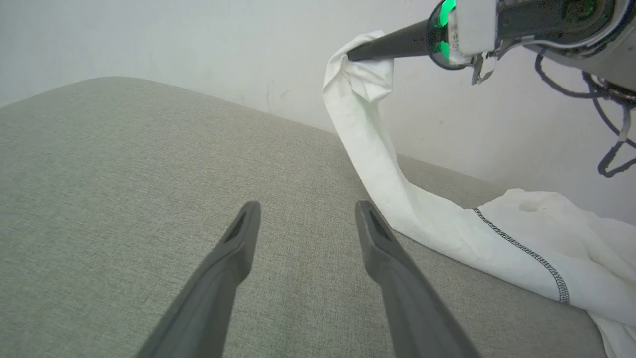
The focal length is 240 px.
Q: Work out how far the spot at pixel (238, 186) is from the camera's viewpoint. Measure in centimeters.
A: 24.1 cm
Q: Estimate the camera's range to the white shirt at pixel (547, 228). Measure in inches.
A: 10.7 in
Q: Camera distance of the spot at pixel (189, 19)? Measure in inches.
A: 19.3 in
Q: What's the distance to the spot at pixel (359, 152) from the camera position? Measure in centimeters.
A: 24.5 cm
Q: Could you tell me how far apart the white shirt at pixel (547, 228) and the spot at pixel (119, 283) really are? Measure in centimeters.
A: 41.1 cm
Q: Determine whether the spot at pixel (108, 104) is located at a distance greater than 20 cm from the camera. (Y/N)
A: Y
